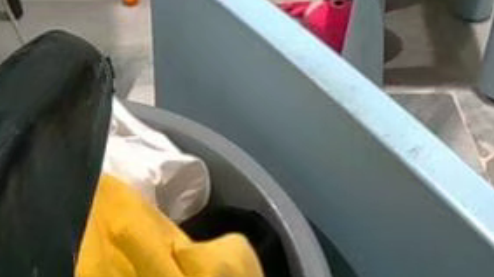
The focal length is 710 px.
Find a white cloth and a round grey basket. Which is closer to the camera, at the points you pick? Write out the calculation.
White cloth: pixel (173, 180), depth ≈ 37.3 cm
Round grey basket: pixel (243, 185), depth ≈ 41.9 cm
Depths: 37.3 < 41.9
Closer: white cloth
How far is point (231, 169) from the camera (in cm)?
42.5
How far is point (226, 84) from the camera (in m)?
0.471
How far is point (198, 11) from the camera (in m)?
0.476
